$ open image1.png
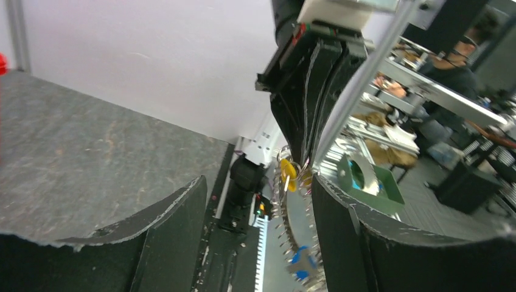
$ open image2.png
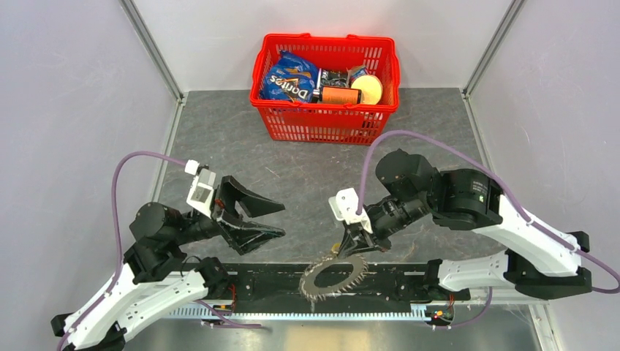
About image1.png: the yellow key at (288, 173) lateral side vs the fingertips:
Right.
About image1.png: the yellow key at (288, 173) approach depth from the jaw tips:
65mm.
